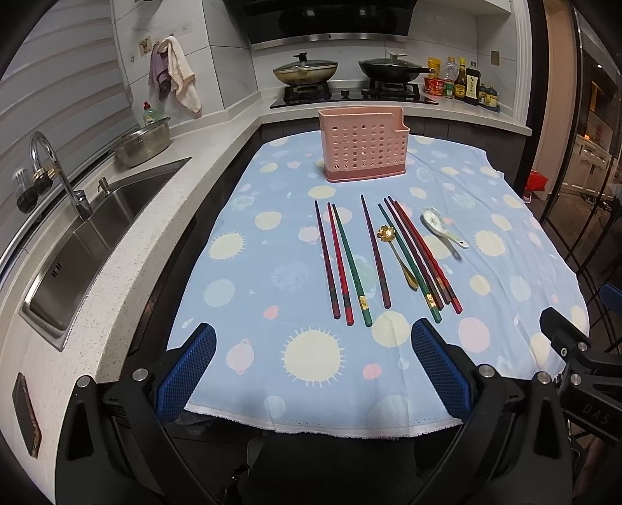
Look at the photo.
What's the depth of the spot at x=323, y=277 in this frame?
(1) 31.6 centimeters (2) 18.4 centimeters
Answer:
1
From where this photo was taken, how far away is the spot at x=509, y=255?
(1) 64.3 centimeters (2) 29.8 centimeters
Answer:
2
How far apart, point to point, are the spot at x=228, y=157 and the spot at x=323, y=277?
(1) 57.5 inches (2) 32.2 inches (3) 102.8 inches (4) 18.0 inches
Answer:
4
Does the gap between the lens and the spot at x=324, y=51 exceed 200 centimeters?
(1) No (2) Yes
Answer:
1
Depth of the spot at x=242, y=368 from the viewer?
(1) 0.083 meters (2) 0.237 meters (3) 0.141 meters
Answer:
2
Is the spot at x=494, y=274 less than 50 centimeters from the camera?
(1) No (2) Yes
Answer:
2
